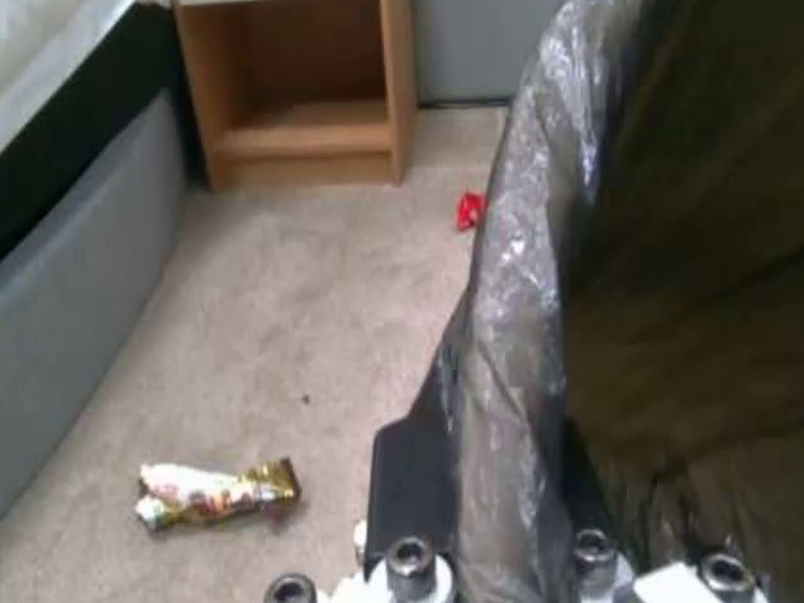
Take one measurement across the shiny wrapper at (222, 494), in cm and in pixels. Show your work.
Real size ~ 18.2 cm
Edge pixels: (140, 498), (298, 492)
Apparent size = sqrt((298 - 140)**2 + (498 - 492)**2) = 158 px
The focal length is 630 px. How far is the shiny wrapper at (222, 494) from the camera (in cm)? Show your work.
Depth = focal length * real size / apparent size = 630 * 18.2 / 158 = 72.6 cm
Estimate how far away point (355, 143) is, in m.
1.268
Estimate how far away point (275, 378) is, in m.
0.908
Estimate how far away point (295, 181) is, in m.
1.317
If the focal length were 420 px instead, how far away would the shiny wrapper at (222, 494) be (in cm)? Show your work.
Depth = focal length * real size / apparent size = 420 * 18.2 / 158 = 48.4 cm
